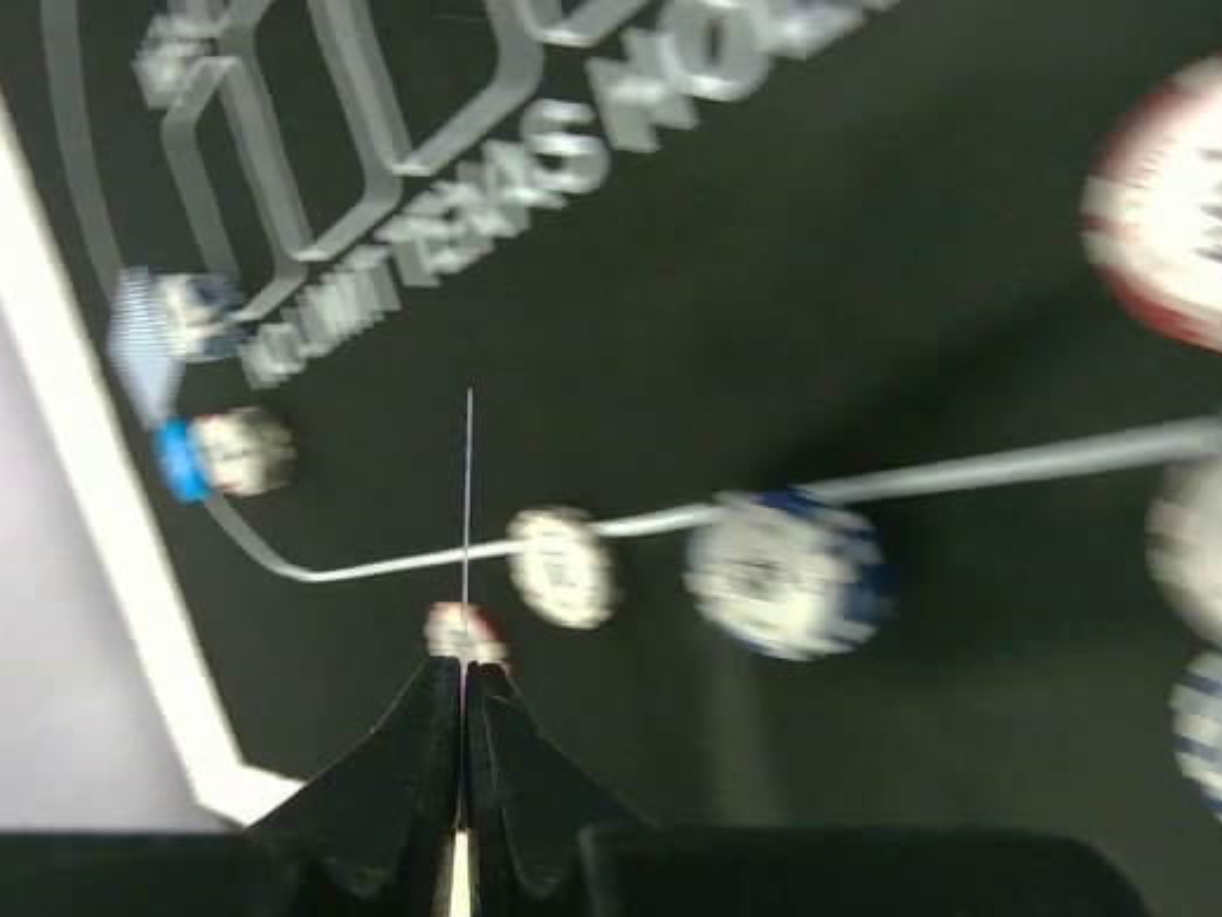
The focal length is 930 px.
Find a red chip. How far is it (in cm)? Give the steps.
Position in the image: (1162, 189)
Endpoints: (1159, 88), (1159, 330)
Size in pixels = 330 − 88 = 242 px
Real size ≈ 3.7 cm
Distance from the camera = focal length × real size / size in pixels = 930 × 3.7 / 242 = 14.2 cm
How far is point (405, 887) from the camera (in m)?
0.07
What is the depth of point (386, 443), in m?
0.37
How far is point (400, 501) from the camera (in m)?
0.37
